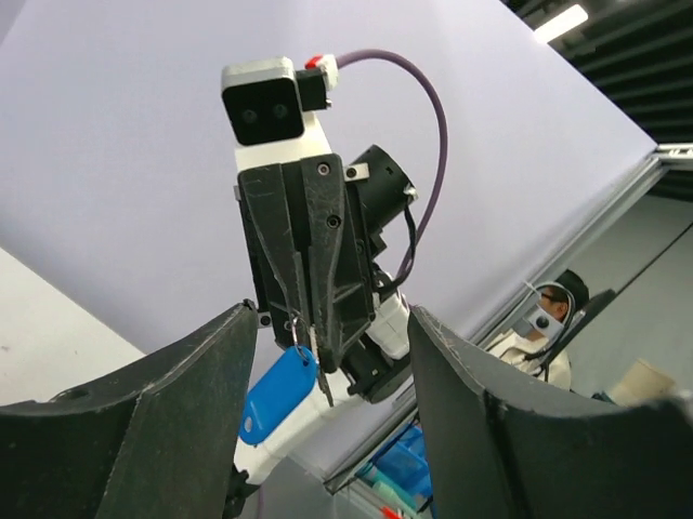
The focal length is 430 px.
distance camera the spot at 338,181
0.230 metres

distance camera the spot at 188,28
0.749 metres

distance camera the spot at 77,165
0.814 metres

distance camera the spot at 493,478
0.063 metres

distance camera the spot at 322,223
0.221 metres

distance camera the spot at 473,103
0.750 metres

